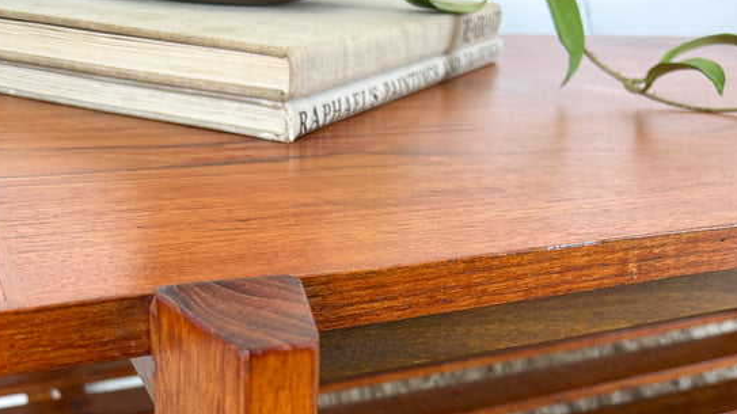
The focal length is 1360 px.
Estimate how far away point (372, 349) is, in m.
0.746
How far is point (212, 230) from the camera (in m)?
0.709
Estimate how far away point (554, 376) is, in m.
1.167
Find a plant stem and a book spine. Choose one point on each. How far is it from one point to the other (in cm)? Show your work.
Plant stem: pixel (672, 102), depth ≈ 102.2 cm
Book spine: pixel (388, 49), depth ≈ 95.4 cm
Difference in the image plane ≈ 21.5 cm
Depth difference = 102.2 − 95.4 = 6.8 cm
Distance = √(difference in the image plane² + depth difference²) = √(21.5² + 6.8²) = 22.5 cm
